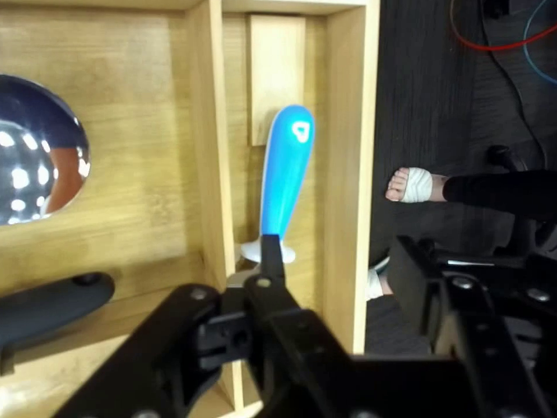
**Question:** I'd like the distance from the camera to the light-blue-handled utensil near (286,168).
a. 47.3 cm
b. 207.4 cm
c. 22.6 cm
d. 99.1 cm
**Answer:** c

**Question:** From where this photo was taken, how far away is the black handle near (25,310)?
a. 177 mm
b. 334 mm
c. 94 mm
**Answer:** a

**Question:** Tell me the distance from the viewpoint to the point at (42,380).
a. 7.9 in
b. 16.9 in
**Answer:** a

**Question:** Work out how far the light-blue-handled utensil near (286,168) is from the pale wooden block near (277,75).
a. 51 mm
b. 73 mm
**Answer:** a

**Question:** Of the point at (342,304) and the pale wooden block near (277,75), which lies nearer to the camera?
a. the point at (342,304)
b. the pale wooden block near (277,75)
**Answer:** b

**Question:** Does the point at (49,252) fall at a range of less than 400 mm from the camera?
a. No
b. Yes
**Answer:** b

